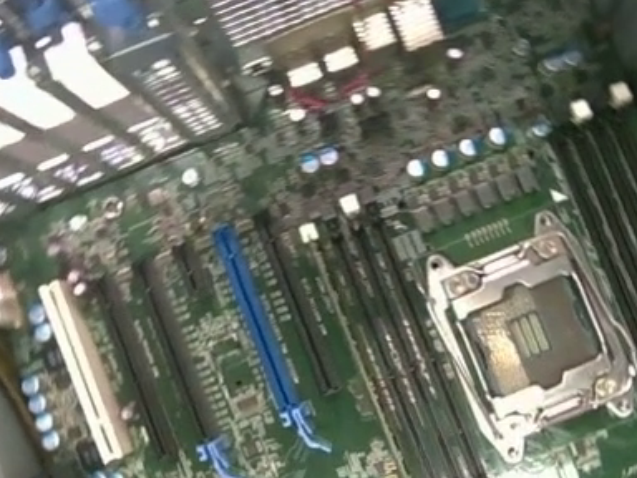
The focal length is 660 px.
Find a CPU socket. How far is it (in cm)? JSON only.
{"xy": [534, 342], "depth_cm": 30.3}
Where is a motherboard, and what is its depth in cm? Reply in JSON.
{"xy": [428, 284], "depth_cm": 30.6}
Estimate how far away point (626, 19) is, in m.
0.291
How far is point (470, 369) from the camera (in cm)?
30.4
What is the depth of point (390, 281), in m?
0.307
